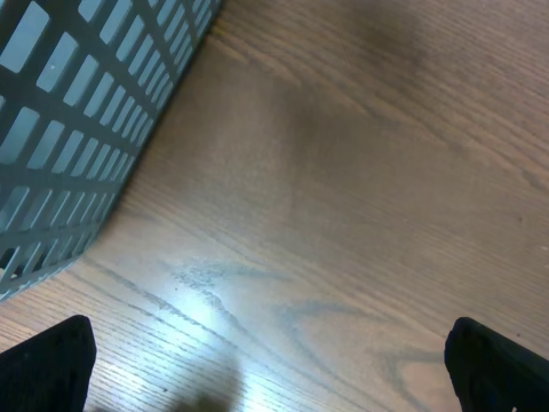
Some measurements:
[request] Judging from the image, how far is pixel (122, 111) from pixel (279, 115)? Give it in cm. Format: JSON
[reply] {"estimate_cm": 16.8}
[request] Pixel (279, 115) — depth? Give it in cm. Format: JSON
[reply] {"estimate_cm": 37.8}
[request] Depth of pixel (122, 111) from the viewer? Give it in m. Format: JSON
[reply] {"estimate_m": 0.255}
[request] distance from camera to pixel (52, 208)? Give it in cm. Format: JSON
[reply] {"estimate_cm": 22.7}
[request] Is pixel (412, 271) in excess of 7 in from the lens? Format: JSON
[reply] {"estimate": true}
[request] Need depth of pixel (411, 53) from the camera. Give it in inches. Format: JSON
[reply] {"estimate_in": 15.1}
